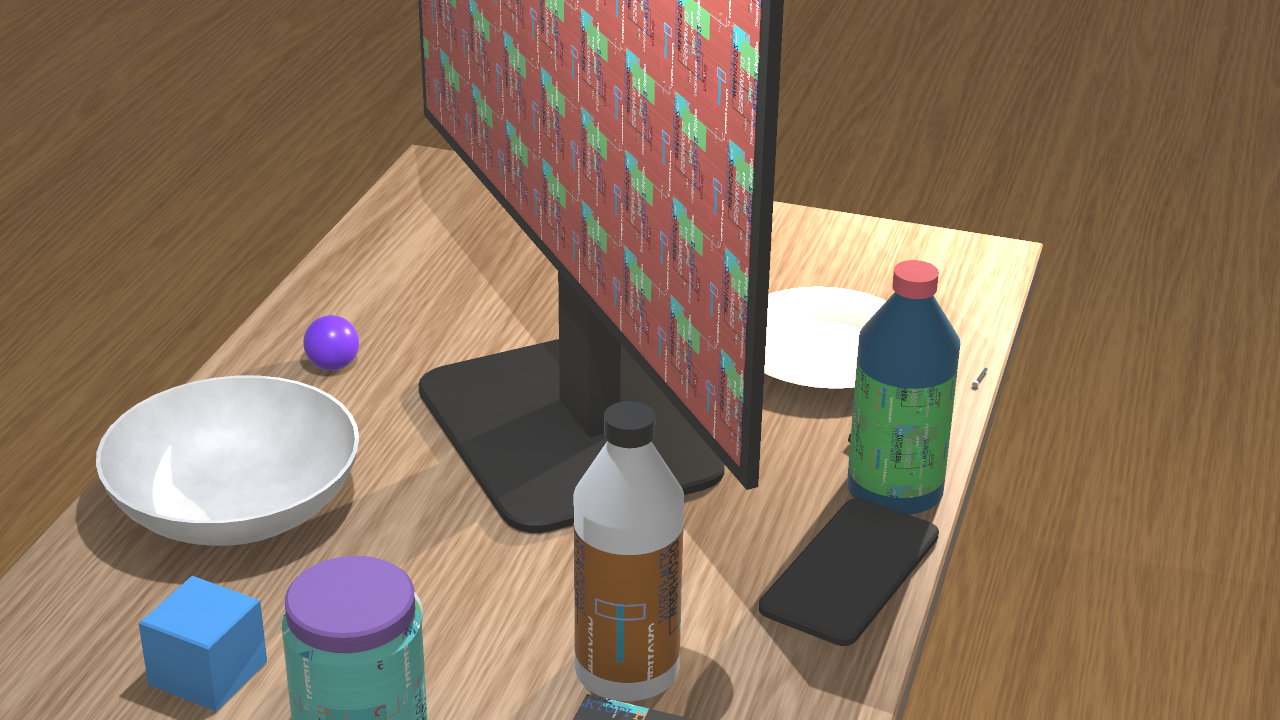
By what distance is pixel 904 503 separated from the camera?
1405mm

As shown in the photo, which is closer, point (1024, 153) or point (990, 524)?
point (990, 524)

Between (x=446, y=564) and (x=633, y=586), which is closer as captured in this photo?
(x=633, y=586)

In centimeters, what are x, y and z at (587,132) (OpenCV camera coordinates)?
(-3.4, -14.9, 131.2)

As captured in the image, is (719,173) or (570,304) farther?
(570,304)

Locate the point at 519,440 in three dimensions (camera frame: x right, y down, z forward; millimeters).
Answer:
(-88, 59, 1466)

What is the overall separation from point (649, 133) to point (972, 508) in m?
1.874

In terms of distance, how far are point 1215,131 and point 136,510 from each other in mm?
3202

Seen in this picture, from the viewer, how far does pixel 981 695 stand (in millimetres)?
2642

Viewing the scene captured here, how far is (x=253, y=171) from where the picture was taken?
3.893 metres

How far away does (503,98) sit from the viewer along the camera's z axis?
1.448 m

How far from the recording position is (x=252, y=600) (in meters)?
1.241

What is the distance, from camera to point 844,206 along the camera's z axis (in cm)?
379.8

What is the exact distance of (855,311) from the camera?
162.6cm

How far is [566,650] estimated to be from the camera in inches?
50.56

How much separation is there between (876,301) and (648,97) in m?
0.474

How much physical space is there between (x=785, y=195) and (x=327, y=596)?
9.019 ft
